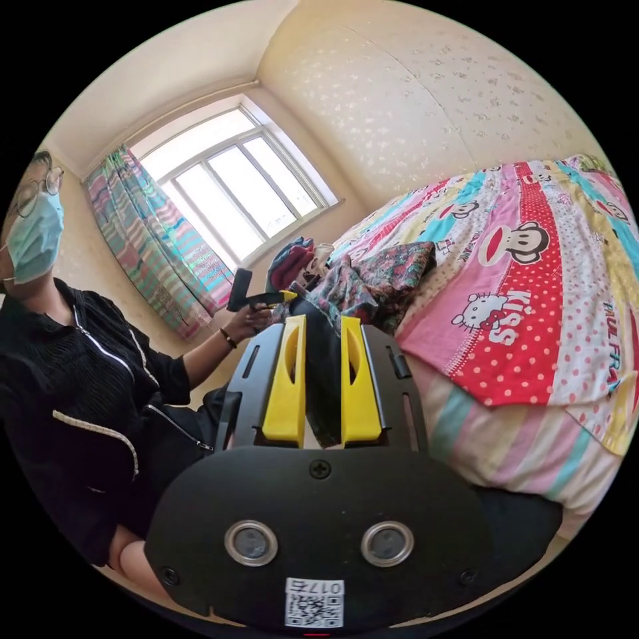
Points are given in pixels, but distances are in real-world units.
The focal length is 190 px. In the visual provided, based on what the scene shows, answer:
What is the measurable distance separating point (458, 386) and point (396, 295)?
6.92 inches

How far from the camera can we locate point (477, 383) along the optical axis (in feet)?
0.511

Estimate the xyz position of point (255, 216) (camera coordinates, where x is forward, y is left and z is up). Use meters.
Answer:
(1.706, 0.684, 1.166)

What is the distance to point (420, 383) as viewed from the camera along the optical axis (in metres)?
0.209

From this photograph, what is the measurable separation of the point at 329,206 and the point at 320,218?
0.217m

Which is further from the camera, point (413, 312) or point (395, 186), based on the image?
point (395, 186)

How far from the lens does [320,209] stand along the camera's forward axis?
188.6 centimetres

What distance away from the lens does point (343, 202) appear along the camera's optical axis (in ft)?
5.988

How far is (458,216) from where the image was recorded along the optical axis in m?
0.481

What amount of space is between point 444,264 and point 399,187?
5.639ft

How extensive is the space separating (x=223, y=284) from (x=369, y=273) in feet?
4.635

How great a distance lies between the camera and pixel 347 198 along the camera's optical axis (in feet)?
6.011

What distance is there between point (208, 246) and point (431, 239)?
5.290 ft

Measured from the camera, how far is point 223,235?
161.0 cm

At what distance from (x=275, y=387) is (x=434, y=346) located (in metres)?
0.230

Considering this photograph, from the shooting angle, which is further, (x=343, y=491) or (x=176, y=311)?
(x=176, y=311)

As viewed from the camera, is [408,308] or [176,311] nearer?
[408,308]

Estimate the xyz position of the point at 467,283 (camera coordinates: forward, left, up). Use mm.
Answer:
(276, -273, 80)

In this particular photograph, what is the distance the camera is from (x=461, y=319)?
0.227m

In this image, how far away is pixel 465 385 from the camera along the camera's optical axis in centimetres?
16.4

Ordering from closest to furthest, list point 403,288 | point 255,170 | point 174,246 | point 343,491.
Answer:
1. point 343,491
2. point 403,288
3. point 174,246
4. point 255,170

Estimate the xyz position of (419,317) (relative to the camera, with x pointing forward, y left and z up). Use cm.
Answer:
(28.3, -16.4, 1.7)

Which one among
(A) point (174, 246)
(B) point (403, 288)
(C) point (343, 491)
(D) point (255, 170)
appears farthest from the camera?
(D) point (255, 170)
